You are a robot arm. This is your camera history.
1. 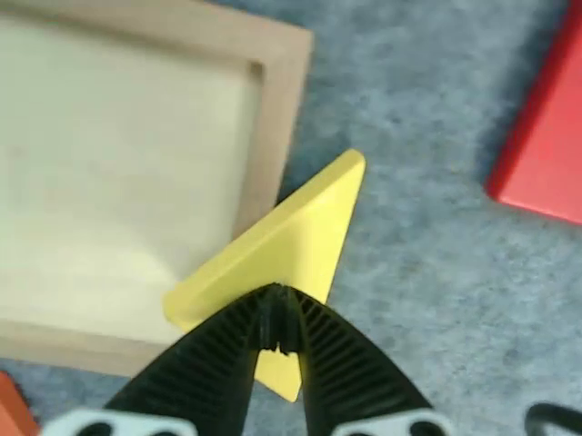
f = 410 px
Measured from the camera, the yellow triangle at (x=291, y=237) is 11.4 cm away.
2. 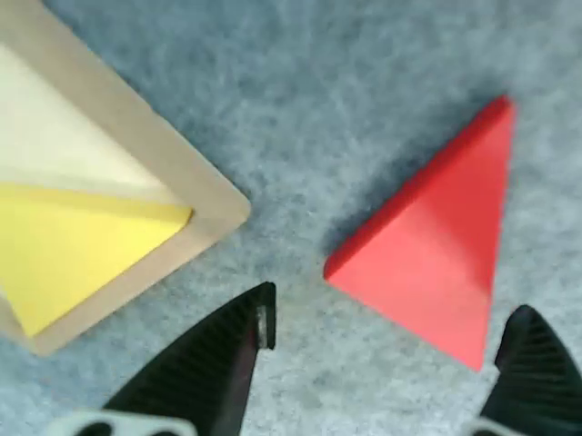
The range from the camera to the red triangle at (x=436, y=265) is 11.8 cm.
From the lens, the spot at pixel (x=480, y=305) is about 12.6 cm away.
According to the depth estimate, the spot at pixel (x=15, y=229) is 13.1 cm from the camera.
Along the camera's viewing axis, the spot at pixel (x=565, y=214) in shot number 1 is 11.5 cm out.
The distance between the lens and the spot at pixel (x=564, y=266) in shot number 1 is 12.4 cm.
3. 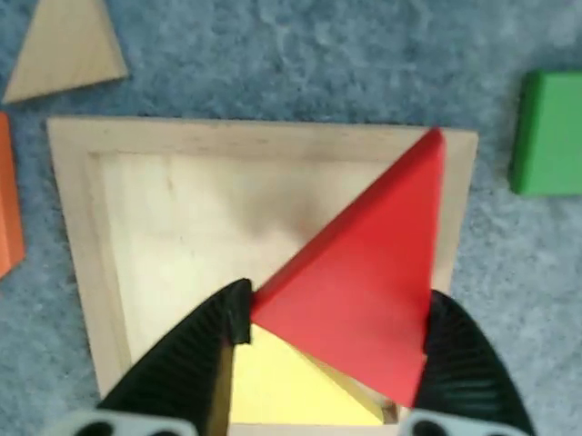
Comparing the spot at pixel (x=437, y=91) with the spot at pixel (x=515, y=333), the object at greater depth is the spot at pixel (x=515, y=333).
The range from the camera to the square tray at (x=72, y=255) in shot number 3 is 13.9 cm.
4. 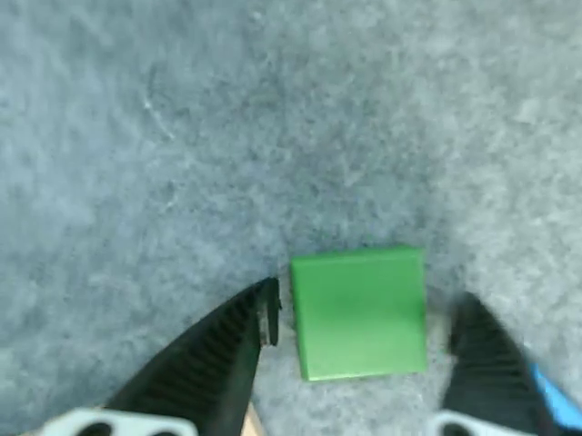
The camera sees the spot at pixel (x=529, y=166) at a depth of 11.6 cm.
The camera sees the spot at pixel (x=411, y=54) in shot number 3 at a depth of 11.6 cm.
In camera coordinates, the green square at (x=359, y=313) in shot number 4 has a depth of 10.8 cm.
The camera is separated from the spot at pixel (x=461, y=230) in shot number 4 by 11.7 cm.
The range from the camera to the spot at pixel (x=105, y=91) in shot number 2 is 10.2 cm.
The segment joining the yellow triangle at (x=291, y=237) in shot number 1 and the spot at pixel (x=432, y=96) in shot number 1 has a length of 5.2 cm.
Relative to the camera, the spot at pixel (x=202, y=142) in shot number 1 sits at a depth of 10.9 cm.
